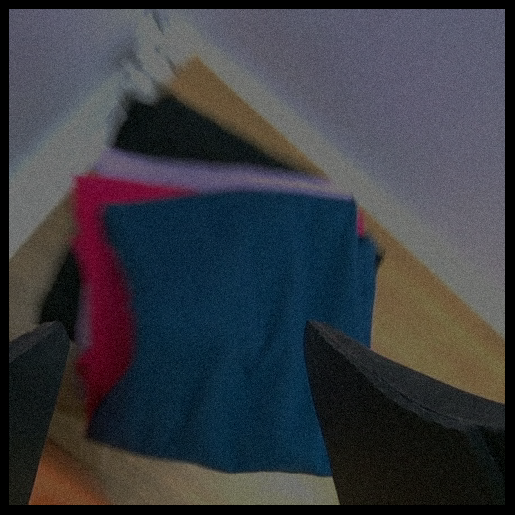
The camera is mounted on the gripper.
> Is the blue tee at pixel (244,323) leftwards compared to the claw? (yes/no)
No.
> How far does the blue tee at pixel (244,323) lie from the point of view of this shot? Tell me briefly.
The distance from the camera to the blue tee at pixel (244,323) is 326mm.
